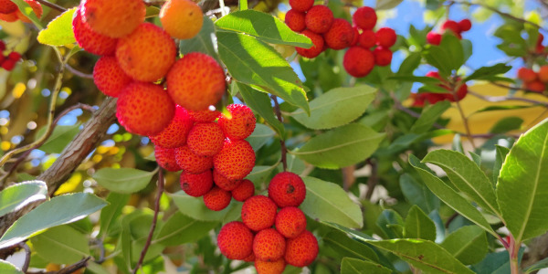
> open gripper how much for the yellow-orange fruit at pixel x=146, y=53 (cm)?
The span of the yellow-orange fruit at pixel x=146, y=53 from edge to edge is 1.9 cm.
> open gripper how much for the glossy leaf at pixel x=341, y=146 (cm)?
The span of the glossy leaf at pixel x=341, y=146 from edge to edge is 2.0 cm.
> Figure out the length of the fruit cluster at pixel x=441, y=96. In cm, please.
A ruler laid along the fruit cluster at pixel x=441, y=96 would read about 4.0 cm.
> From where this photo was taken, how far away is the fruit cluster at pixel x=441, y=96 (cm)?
Relative to the camera, the fruit cluster at pixel x=441, y=96 sits at a depth of 54.4 cm.
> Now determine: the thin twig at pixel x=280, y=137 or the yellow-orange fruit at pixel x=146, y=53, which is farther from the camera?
Of the thin twig at pixel x=280, y=137 and the yellow-orange fruit at pixel x=146, y=53, the camera is farther from the thin twig.
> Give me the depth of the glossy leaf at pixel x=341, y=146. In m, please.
The glossy leaf at pixel x=341, y=146 sits 0.384 m from the camera.
